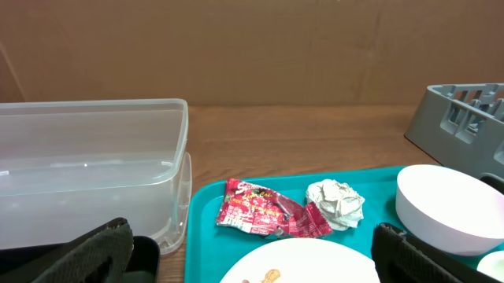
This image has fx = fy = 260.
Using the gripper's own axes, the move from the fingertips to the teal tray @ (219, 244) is 37 mm left, 154 mm down and 133 mm forward.
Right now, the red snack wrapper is 214 mm from the gripper tips.
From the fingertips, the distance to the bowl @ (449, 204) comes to 292 mm.
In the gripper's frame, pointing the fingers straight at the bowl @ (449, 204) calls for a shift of 220 mm right and 115 mm down.
